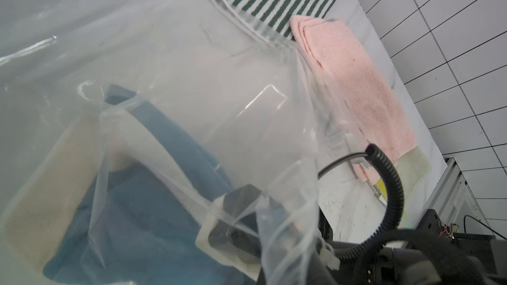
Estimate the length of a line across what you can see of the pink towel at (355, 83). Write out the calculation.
True size ≈ 33.4 cm
Edges: (308, 16), (405, 153)
Apparent size = √((405 − 308)² + (153 − 16)²) = 168 px
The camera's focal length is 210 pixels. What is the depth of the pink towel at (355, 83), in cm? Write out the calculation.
Distance from the camera = focal length × true size ÷ apparent size = 210 × 33.4 ÷ 168 = 41.8 cm
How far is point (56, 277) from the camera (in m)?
0.20
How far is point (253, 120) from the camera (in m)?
0.33
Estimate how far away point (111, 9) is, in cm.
27.1
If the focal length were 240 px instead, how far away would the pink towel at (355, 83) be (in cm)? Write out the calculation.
Distance from the camera = focal length × true size ÷ apparent size = 240 × 33.4 ÷ 168 = 47.7 cm
